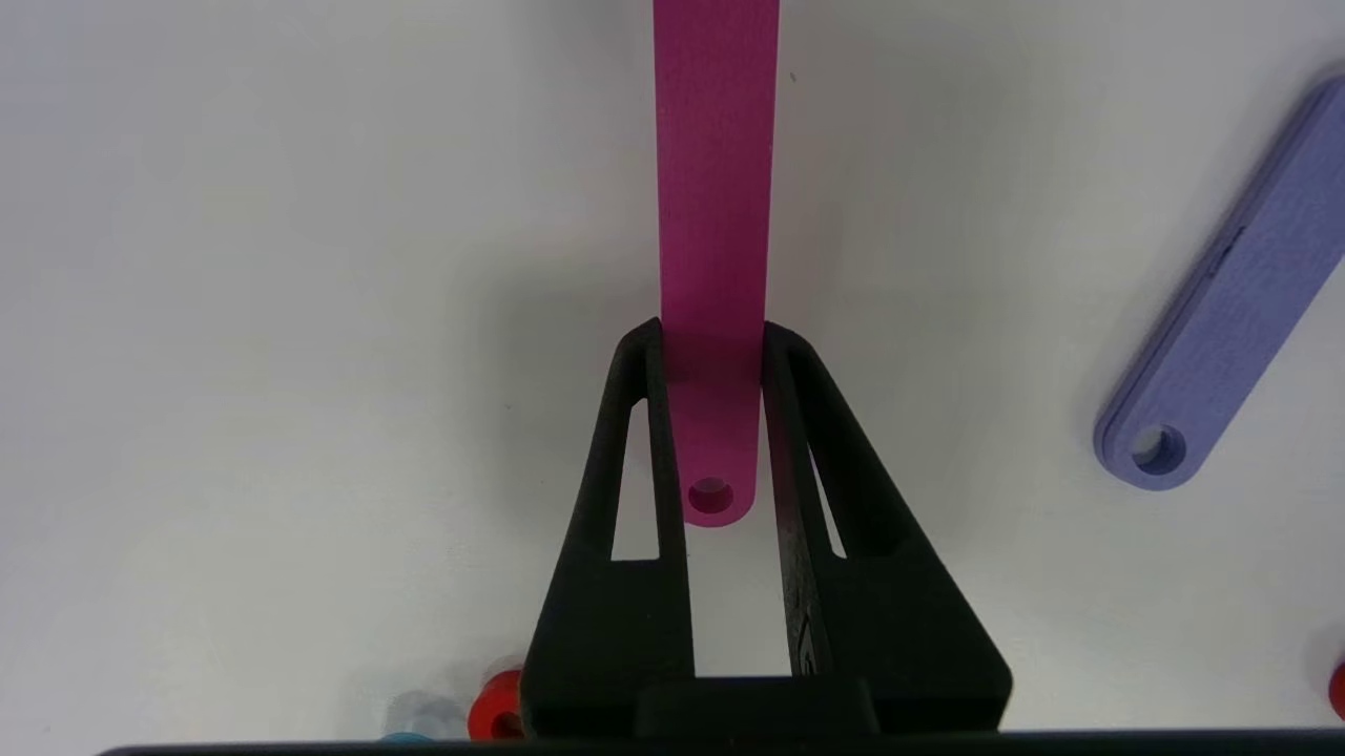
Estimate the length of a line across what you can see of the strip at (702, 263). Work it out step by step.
True span ≈ 1.7 cm
Endpoints: (660, 263), (767, 263)
Span in the image = 767 − 660 = 107 px
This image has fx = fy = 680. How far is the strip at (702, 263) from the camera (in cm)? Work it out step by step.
Distance from the camera = focal length × true span / span in the image = 680 × 1.7 / 107 = 10.8 cm
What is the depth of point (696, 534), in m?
0.15
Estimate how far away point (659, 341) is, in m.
0.12
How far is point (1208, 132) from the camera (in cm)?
13.4
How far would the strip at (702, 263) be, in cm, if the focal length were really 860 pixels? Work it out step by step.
Distance from the camera = focal length × true span / span in the image = 860 × 1.7 / 107 = 13.7 cm
